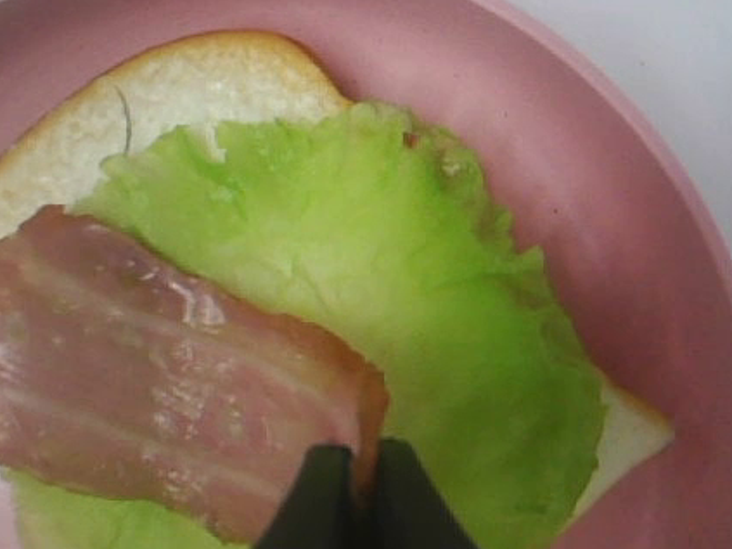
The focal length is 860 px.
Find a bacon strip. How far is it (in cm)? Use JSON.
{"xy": [77, 362], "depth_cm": 15.3}
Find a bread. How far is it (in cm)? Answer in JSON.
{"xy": [243, 77], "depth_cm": 17.6}
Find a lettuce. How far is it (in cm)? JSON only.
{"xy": [353, 224], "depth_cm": 17.1}
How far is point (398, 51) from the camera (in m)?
0.187
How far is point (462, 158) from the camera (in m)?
0.176
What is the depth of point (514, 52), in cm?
17.6
